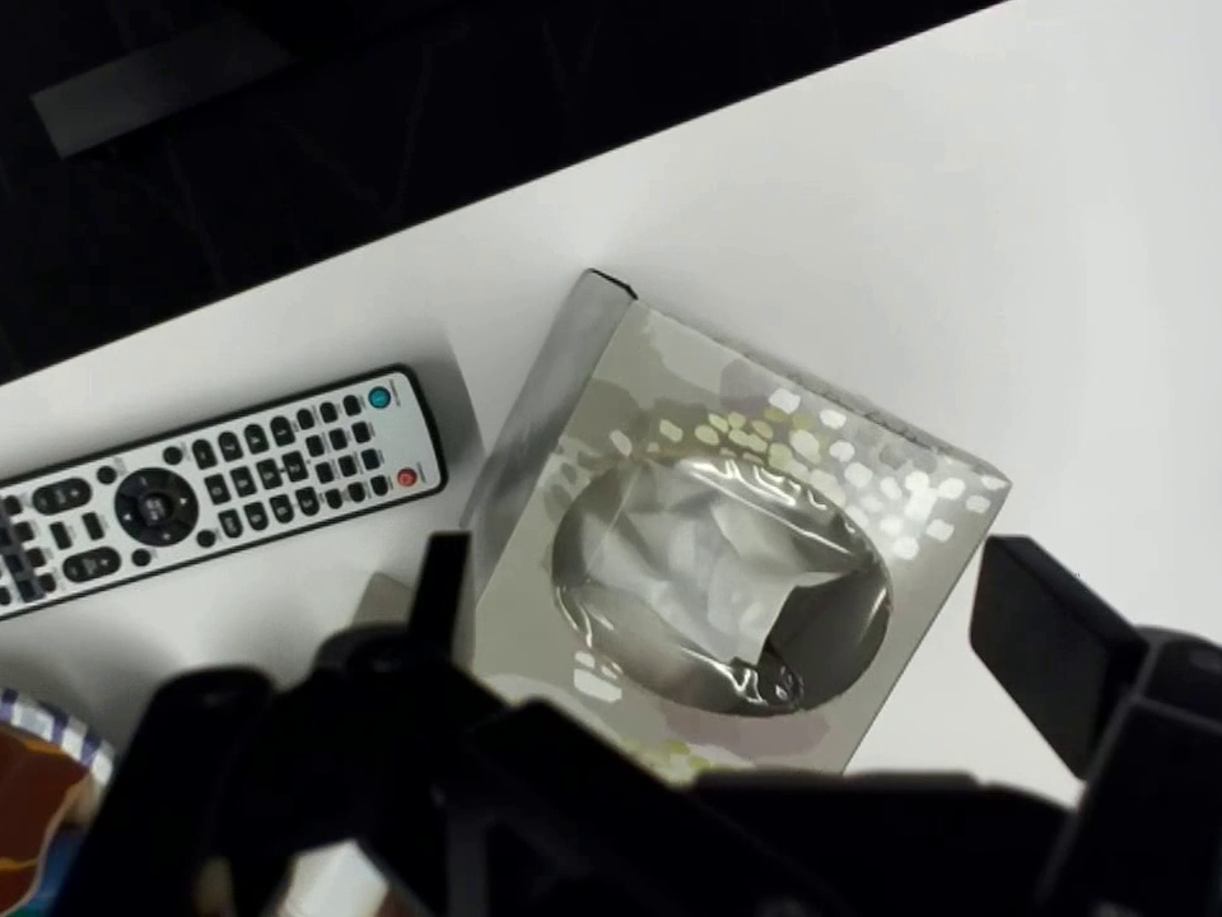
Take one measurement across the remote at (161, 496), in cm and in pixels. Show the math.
Actual size ≈ 4.6 cm
Opposite edges: (145, 440), (182, 566)
Size in the image = √((182 − 145)² + (566 − 440)²) = 131 px
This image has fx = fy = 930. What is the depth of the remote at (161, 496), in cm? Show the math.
Depth = focal length × actual size / size in the image = 930 × 4.6 / 131 = 32.7 cm
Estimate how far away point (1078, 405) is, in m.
0.352
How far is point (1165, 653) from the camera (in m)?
0.117
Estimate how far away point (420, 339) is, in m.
0.336
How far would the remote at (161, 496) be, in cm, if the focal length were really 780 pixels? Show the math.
Depth = focal length × actual size / size in the image = 780 × 4.6 / 131 = 27.4 cm
